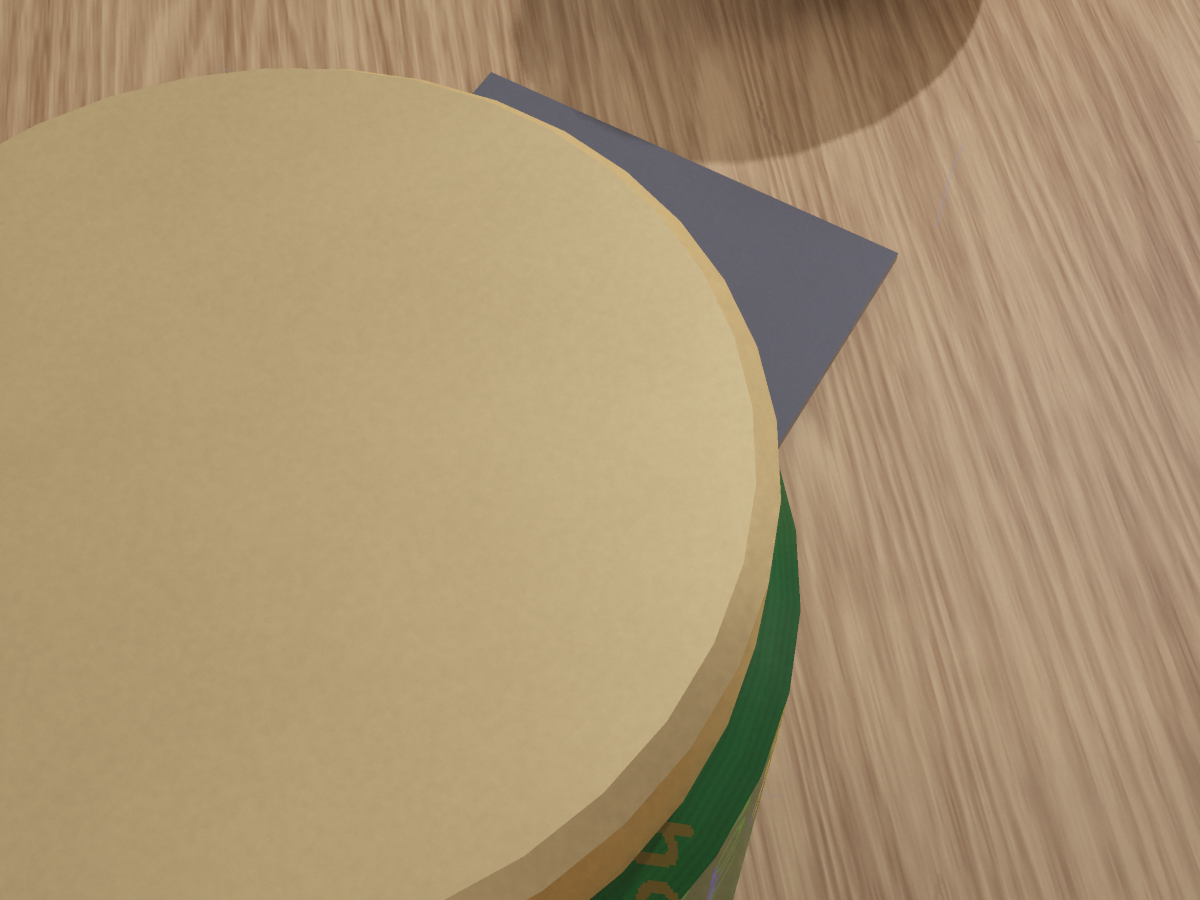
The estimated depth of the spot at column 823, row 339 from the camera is 266 mm.
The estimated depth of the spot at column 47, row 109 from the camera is 295 mm.
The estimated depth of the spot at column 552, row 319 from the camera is 122 mm.
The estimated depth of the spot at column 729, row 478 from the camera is 115 mm.
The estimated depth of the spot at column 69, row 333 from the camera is 121 mm.
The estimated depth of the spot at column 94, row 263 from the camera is 125 mm.
